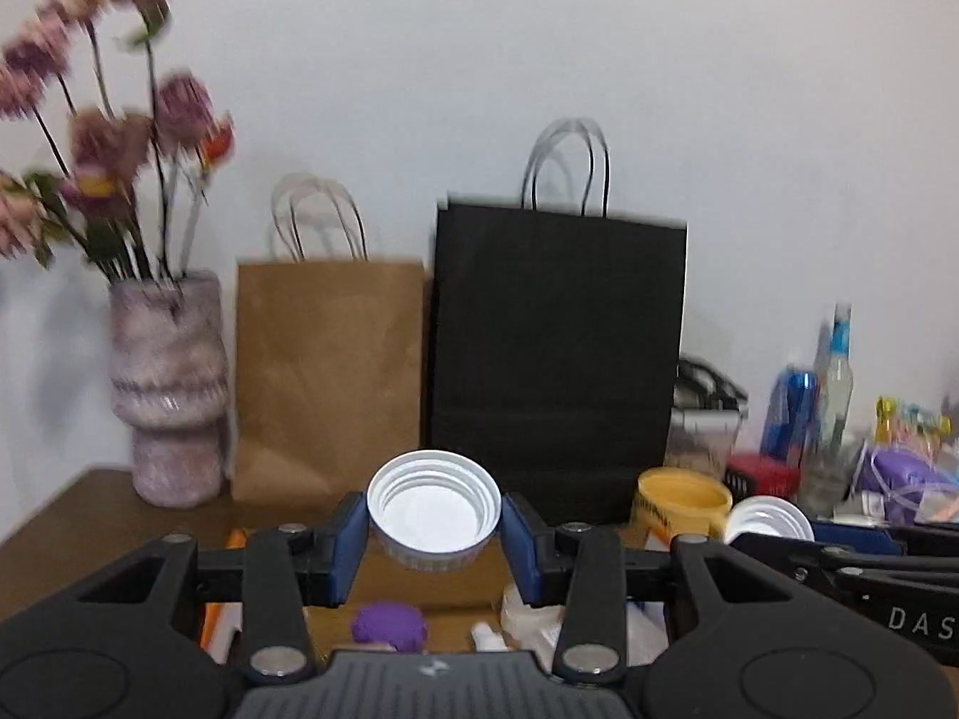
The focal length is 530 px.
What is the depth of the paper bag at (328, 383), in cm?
58.4
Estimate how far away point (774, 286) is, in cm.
63.0
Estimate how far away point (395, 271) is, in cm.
53.9
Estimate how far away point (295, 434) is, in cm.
55.3
